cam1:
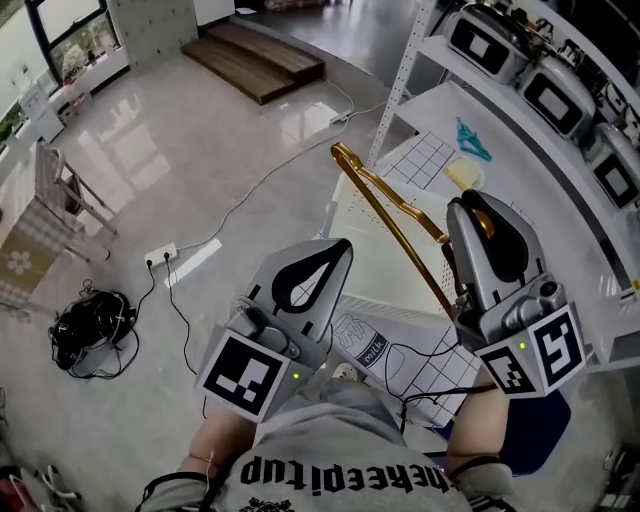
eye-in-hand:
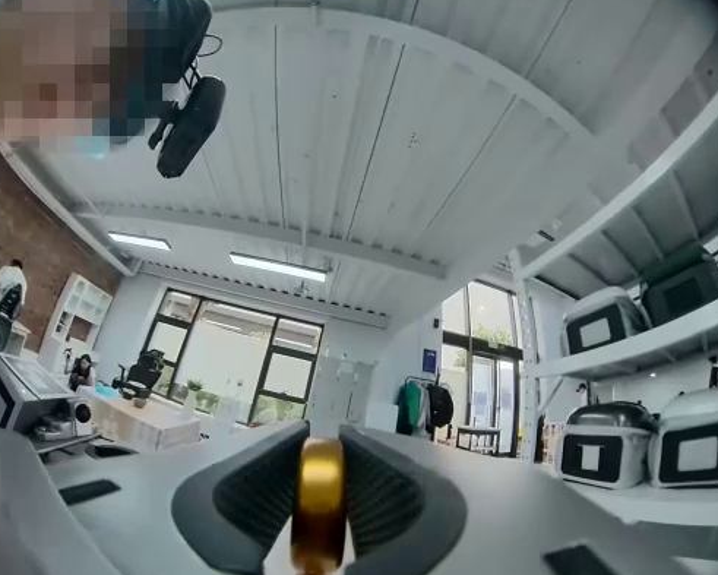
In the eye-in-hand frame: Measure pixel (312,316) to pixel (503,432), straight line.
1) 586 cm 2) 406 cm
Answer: 2
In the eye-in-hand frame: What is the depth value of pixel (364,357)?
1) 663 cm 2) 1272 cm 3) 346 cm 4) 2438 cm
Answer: 3
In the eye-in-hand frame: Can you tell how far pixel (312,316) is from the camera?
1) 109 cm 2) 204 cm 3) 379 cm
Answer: 3
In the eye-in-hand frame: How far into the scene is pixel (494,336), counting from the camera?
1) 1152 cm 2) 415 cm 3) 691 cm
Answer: 2
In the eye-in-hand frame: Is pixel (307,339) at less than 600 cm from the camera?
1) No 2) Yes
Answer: 2
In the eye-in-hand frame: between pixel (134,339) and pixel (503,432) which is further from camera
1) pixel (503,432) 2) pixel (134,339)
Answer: 1
